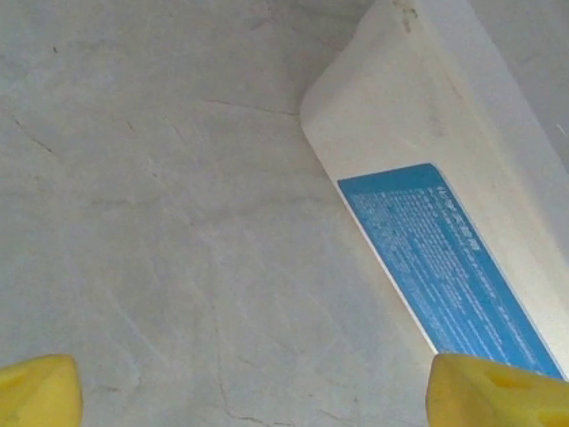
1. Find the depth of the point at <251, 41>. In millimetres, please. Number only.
280
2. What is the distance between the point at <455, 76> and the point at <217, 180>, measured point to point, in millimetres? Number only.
173
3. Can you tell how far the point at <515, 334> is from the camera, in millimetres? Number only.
187
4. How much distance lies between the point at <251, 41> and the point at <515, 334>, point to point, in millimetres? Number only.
189
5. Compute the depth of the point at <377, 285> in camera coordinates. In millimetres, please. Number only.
296
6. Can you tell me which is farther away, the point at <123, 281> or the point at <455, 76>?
point at <123, 281>
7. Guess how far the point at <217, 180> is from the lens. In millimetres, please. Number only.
273
